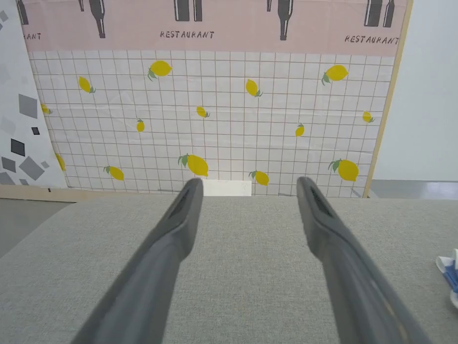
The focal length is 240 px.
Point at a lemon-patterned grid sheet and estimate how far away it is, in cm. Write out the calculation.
Pixel: (165, 117)
Edge pixels: (47, 119), (379, 126)
Size in pixels = √((379 − 47)² + (126 − 119)²) = 332 px
Physical size ≈ 122.3 cm
Depth = focal length × physical size / size in pixels = 240 × 122.3 / 332 = 88.4 cm
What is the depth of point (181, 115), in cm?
85.7
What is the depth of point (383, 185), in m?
1.128
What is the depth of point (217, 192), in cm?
88.5
